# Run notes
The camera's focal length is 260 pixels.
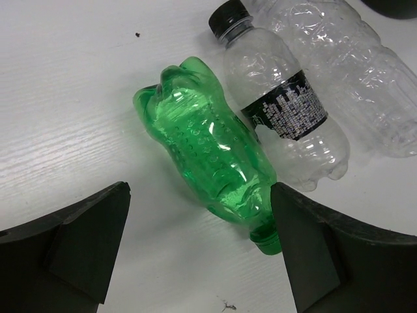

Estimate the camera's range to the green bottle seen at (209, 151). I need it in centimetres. 17 cm
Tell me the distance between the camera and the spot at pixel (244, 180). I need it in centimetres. 18 cm
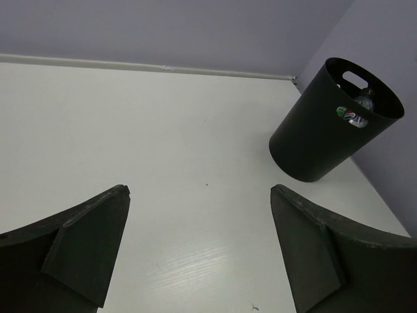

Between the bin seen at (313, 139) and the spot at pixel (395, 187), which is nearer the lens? the bin seen at (313, 139)
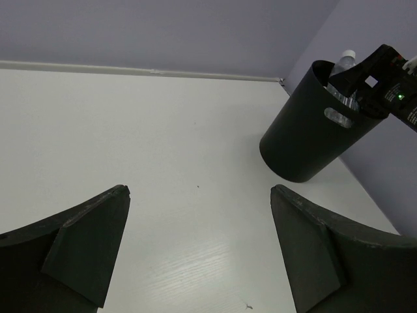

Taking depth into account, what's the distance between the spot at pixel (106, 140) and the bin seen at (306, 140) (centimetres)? 43 cm
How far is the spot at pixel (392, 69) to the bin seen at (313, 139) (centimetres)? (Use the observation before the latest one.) 41 cm
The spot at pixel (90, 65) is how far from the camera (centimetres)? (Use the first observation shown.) 20 cm
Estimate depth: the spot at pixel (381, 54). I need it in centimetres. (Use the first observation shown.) 21 cm
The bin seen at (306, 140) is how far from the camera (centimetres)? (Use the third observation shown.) 56 cm
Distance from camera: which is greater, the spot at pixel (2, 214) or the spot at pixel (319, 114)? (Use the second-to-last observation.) the spot at pixel (319, 114)
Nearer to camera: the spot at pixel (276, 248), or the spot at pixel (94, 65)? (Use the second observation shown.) the spot at pixel (276, 248)
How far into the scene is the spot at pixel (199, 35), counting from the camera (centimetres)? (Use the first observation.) 22 cm
